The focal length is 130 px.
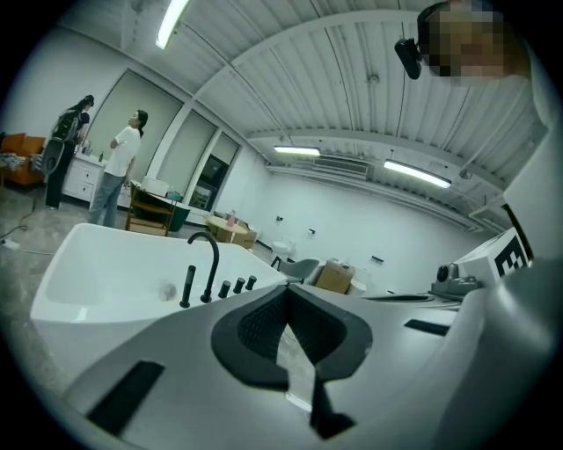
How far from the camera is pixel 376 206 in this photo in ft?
9.310

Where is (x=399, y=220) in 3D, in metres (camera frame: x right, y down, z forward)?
(2.708, -0.081, 2.524)

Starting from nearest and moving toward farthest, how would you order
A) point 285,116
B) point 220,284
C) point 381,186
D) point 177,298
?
point 177,298 → point 220,284 → point 285,116 → point 381,186

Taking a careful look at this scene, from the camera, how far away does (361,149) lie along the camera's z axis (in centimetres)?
213.6

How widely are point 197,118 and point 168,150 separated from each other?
99.7cm

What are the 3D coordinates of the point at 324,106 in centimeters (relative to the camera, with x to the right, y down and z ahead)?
(61.9, -177.6, 159.0)

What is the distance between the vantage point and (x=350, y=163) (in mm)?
2459

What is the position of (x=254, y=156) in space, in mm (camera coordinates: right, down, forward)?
(-874, -2079, 3785)

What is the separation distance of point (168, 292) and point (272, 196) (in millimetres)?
3864

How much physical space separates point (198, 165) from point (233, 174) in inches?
38.70

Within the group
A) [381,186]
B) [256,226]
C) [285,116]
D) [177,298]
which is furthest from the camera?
[256,226]

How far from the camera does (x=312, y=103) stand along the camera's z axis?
160.6 centimetres

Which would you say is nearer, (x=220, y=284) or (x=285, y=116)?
(x=220, y=284)

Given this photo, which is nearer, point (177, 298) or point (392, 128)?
point (177, 298)

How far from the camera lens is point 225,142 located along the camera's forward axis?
10.074ft

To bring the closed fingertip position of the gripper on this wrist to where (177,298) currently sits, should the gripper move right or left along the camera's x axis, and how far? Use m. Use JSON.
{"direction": "left", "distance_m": 0.869}

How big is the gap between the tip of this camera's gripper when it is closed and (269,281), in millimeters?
955

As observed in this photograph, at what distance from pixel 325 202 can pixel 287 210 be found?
1.160 meters

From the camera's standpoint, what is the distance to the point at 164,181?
225.8 centimetres

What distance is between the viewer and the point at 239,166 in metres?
3.526

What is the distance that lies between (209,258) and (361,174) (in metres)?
3.102

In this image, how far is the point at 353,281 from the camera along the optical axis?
243.5cm

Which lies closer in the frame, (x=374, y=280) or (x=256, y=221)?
(x=374, y=280)

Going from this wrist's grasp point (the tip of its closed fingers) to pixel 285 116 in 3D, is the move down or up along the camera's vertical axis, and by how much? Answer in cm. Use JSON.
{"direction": "up", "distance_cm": 208.5}

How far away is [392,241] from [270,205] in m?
3.556

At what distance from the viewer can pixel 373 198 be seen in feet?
9.464

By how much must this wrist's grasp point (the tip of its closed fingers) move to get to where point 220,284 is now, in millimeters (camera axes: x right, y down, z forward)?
(-673, 591, 1156)
